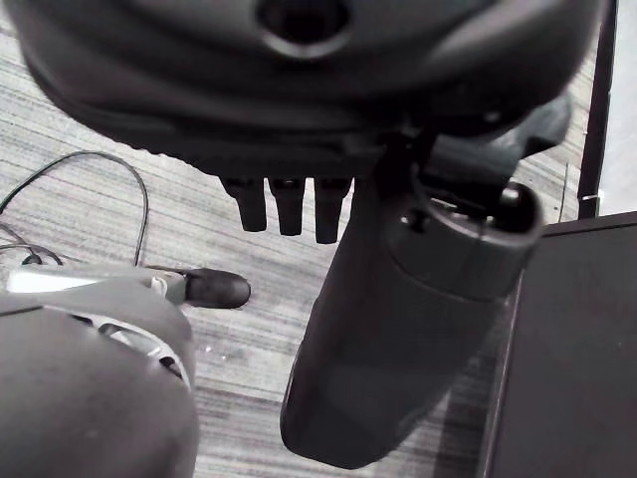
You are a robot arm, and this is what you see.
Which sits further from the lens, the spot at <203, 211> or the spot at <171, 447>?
the spot at <203, 211>
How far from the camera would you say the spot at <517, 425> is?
~0.410m
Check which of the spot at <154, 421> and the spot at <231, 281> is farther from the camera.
the spot at <231, 281>
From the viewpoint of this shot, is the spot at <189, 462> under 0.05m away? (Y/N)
N
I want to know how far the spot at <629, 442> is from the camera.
~0.291m
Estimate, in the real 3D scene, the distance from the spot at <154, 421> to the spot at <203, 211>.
~0.550m
